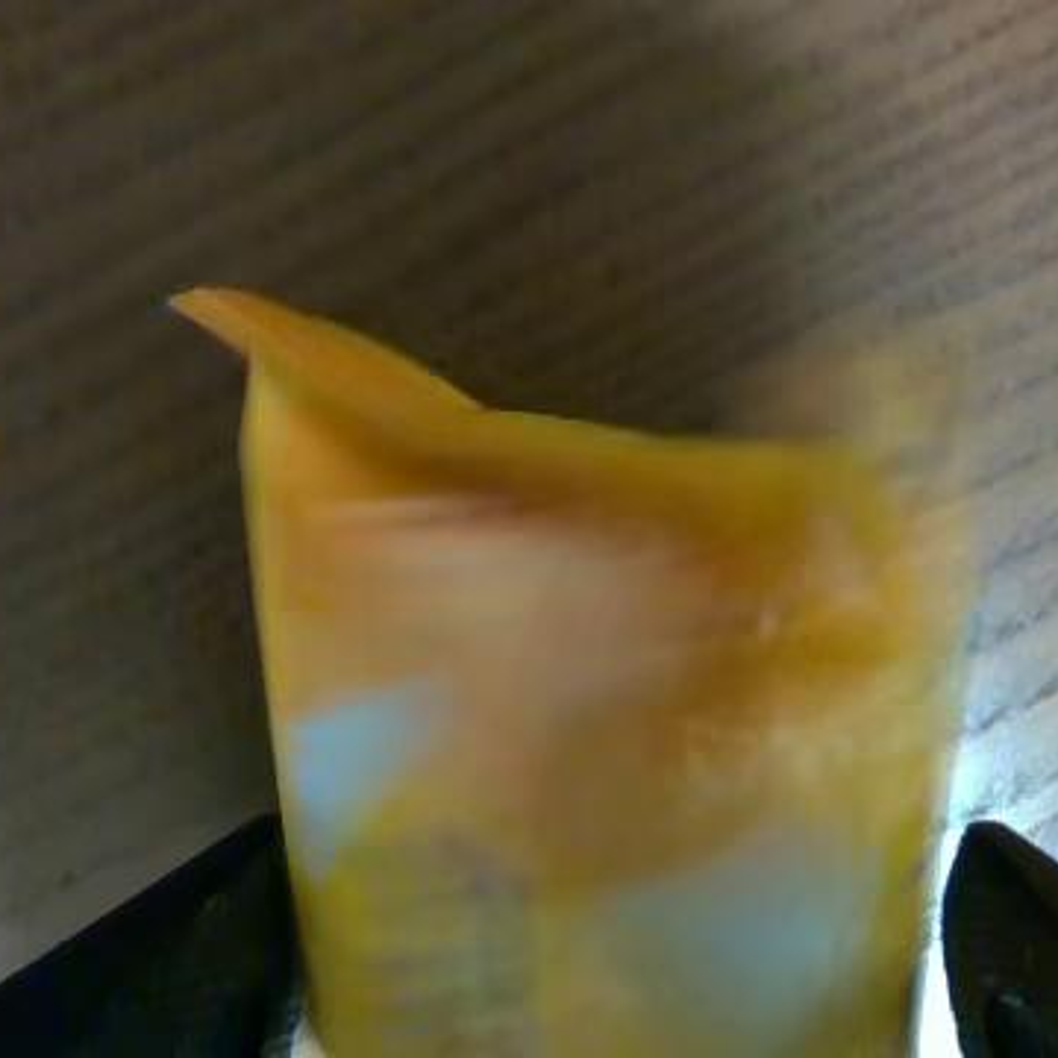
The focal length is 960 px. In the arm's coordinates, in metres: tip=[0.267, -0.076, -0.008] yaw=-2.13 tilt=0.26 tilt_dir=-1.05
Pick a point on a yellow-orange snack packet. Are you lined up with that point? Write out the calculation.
Yellow-orange snack packet: pixel (606, 636)
Spot straight below the gripper: (613, 867)
Offset right in the picture ~ -0.001 m
Offset up in the picture ~ 0.026 m
Picture right, in the arm's axes = (cos(yaw), sin(yaw)) = (cos(-2.13), sin(-2.13)) = (-0.531, -0.848)
Picture up, in the arm's axes = (-sin(yaw), cos(yaw)) = (0.848, -0.531)
Move = offset right * picture right + offset up * picture up = -0.001 * (-0.531, -0.848) + 0.026 * (0.848, -0.531) = (0.023, -0.013) m
Goal = tip + move = (0.267, -0.076) + (0.023, -0.013) = (0.290, -0.089) m
Length of the move = sqrt(0.023**2 + (-0.013)**2) = 0.026 m
Lined up (within 0.02 m)? 0.026 >= 0.02, so no
